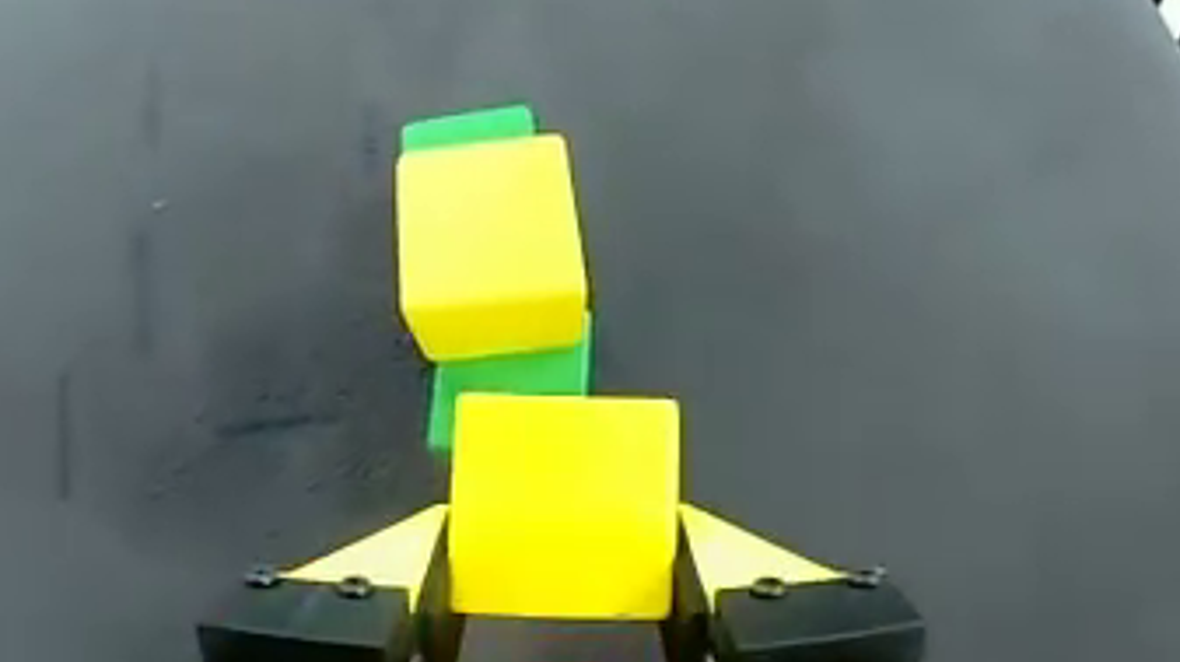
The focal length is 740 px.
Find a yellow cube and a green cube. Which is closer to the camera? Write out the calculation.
Yellow cube: pixel (568, 481), depth ≈ 10.1 cm
Green cube: pixel (551, 369), depth ≈ 14.1 cm
Depths: 10.1 < 14.1
Answer: yellow cube
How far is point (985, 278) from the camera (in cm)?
21.5
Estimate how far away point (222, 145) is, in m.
0.236
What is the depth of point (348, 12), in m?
0.262
